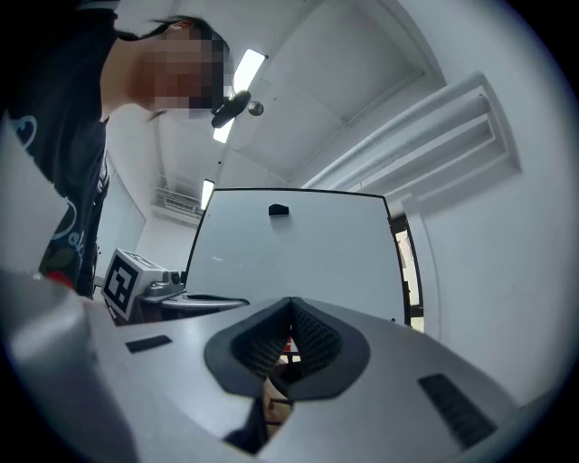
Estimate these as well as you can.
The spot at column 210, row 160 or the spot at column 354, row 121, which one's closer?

spot at column 354, row 121

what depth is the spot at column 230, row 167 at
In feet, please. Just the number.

8.4

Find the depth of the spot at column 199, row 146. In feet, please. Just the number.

6.8

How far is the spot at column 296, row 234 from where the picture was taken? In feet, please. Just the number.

2.4

